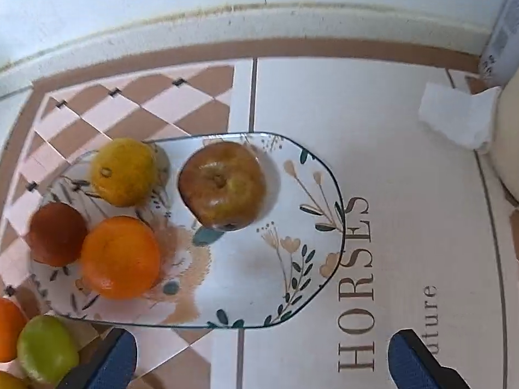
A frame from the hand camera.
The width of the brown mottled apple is 5.7 cm.
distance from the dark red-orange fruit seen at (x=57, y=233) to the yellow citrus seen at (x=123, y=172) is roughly 7.3 cm
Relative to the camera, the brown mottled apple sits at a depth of 21.7 cm.
